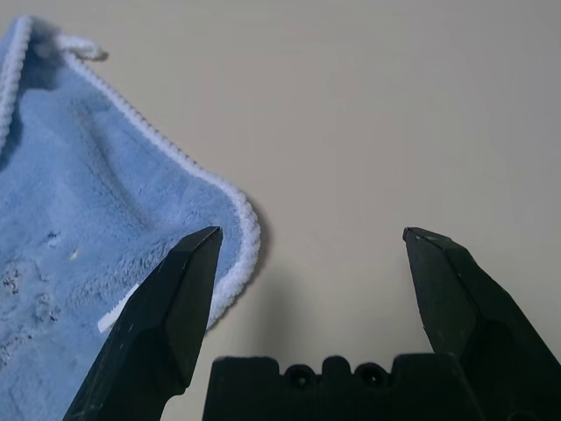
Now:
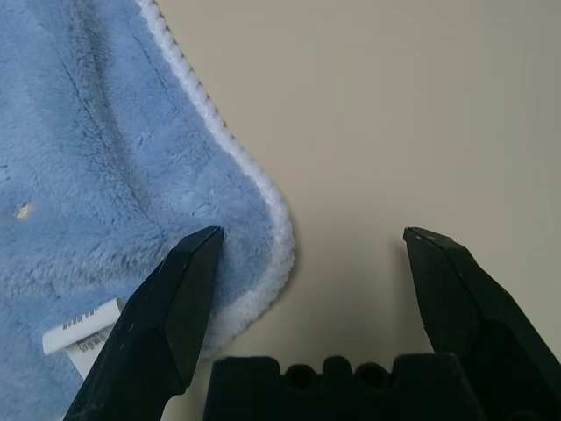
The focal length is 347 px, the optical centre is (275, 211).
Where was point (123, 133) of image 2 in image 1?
[126, 187]
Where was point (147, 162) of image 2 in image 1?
[146, 200]
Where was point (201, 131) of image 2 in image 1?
[177, 170]
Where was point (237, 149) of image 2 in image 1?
[205, 173]
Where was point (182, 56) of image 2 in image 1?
[157, 131]
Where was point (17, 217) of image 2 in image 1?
[71, 258]
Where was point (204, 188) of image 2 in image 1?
[187, 204]
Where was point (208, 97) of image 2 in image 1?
[179, 150]
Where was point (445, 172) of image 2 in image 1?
[367, 141]
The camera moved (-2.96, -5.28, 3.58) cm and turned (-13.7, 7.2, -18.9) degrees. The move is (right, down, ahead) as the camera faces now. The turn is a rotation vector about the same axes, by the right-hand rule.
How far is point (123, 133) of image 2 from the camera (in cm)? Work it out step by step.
In image 1: (126, 187)
Lens distortion: small
Without the rotation = (126, 187) rotated by (13.7, -7.2, 18.9) degrees = (93, 35)
Disparity in y = 35 - 133 = -98 px
Pixels from centre = 35 - 211 = -176 px
Depth = (focal length * move down - pixels from centre * move ahead) / disparity = (347 * (-5.28) - (-176) * 3.58) / (-98) = (-1832.16 - (-630.08)) / (-98) = -1202.08 / (-98) = 12.3 cm
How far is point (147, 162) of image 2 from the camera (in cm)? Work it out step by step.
In image 1: (146, 200)
Lens distortion: small
Without the rotation = (146, 200) rotated by (13.7, -7.2, 18.9) degrees = (112, 58)
Disparity in y = 58 - 162 = -104 px
Pixels from centre = 58 - 211 = -153 px
Depth = (focal length * move down - pixels from centre * move ahead) / disparity = (347 * (-5.28) - (-153) * 3.58) / (-104) = (-1832.16 - (-547.74)) / (-104) = -1284.42 / (-104) = 12.4 cm
